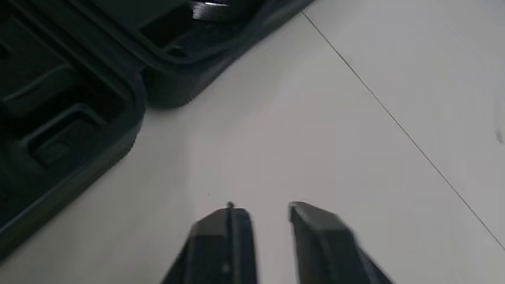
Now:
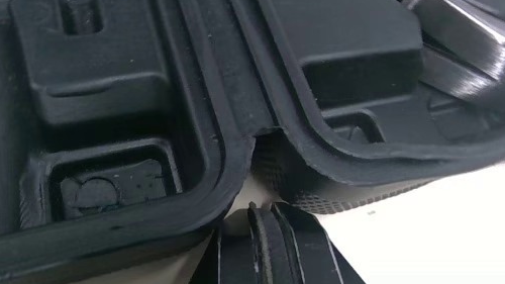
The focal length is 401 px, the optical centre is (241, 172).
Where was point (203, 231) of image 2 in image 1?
on the gripper
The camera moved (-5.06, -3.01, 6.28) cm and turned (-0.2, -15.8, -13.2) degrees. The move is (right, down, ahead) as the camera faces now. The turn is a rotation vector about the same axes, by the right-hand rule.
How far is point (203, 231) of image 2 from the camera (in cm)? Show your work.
In image 1: it moves with the camera, so can't triangulate
Depth by eye ≈ 7.3 cm
